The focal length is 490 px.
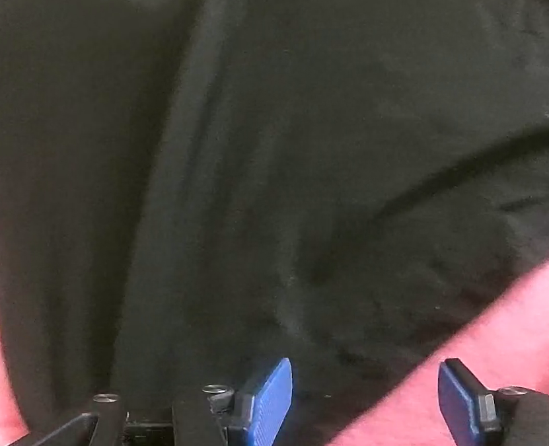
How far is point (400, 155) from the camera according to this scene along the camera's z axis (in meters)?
0.230

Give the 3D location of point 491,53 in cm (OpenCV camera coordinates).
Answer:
(11.8, -9.8, 24.6)

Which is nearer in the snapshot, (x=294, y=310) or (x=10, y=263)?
(x=294, y=310)

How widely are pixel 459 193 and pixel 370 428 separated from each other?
0.371ft

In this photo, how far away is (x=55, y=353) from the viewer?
0.222m

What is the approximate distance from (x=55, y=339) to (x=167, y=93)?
0.488 ft

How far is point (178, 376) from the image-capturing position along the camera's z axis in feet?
0.678

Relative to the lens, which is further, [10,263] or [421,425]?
[10,263]

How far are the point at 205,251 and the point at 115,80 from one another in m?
0.137

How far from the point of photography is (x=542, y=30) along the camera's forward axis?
0.246 metres

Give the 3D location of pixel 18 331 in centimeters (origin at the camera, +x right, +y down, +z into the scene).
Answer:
(-13.7, 5.3, 22.9)

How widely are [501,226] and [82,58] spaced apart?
282 millimetres

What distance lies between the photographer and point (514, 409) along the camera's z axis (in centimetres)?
8.9

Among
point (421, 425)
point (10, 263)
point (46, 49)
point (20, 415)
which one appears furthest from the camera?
point (46, 49)

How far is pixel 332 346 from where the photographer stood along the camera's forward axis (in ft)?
0.657

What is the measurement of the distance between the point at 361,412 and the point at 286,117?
0.149 m

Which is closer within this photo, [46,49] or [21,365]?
[21,365]

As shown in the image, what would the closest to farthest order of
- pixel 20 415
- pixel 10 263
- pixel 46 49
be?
pixel 20 415, pixel 10 263, pixel 46 49

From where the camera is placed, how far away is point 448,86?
0.792 ft

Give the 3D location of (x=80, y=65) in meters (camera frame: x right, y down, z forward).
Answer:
(-0.135, -0.106, 0.305)

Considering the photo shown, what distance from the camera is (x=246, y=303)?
0.708ft

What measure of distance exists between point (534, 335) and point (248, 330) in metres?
0.124

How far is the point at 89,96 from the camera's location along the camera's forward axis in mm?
289
